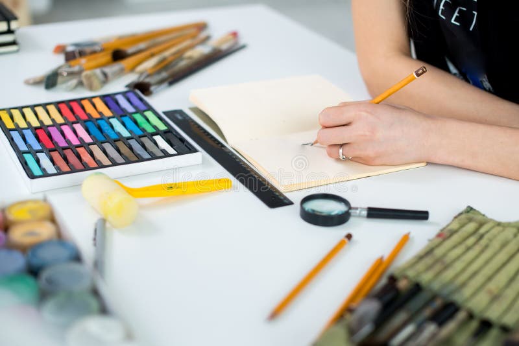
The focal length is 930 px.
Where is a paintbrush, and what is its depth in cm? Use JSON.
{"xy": [109, 57], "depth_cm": 144.1}
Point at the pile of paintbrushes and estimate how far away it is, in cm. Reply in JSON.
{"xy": [139, 57], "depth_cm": 145.1}
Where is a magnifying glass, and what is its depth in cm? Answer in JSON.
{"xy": [344, 210], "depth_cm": 105.4}
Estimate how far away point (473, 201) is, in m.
1.112
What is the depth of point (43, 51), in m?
1.501
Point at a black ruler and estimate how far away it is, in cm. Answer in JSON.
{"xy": [230, 161], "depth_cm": 117.3}
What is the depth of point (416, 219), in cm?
106.8
